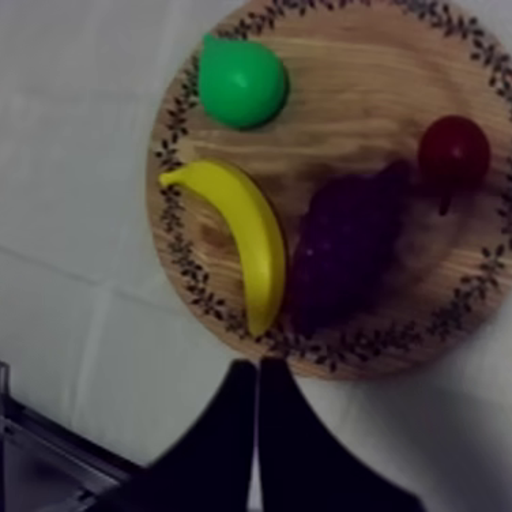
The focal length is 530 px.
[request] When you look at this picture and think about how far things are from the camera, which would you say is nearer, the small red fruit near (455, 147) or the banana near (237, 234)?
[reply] small red fruit
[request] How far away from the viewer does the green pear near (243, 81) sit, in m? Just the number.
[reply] 0.351
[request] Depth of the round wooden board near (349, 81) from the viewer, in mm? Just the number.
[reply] 377
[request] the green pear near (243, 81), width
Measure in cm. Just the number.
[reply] 6.6
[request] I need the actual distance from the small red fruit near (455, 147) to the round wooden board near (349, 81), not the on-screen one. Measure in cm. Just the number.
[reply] 10.8
